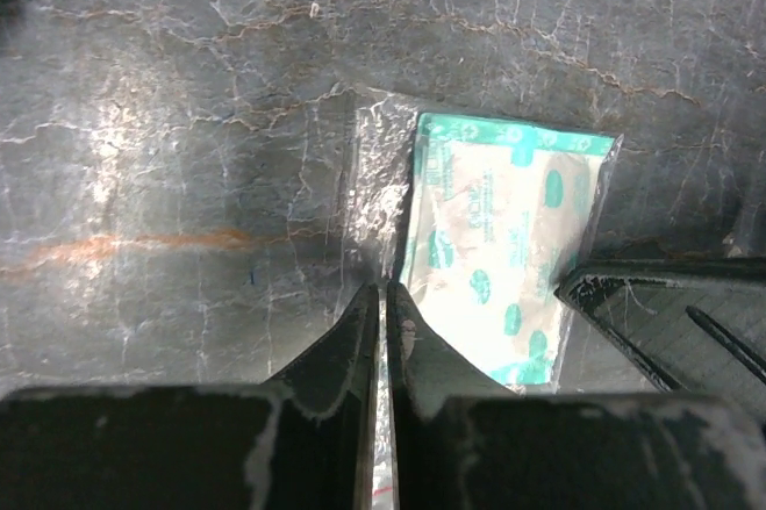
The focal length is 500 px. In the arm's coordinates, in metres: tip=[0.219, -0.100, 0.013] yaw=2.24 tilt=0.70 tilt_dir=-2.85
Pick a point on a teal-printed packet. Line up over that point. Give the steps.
Teal-printed packet: at (493, 255)
Where the gripper would land: (376, 289)
Gap right in the image: about 0.038 m
Gap up in the image: about 0.008 m
Image right, in the arm's axes = (cos(yaw), sin(yaw)) = (cos(2.24), sin(2.24)) = (-0.620, 0.784)
Image up, in the arm's axes = (-sin(yaw), cos(yaw)) = (-0.784, -0.620)
Move = gap right * image right + gap up * image up = 0.038 * (-0.620, 0.784) + 0.008 * (-0.784, -0.620) = (-0.030, 0.025) m
Goal = tip + move = (0.219, -0.100) + (-0.030, 0.025) = (0.189, -0.075) m
Distance to move = sqrt((-0.030)^2 + 0.025^2) = 0.039 m
Lined up already (within 0.02 m)? 0.039 >= 0.02, so no
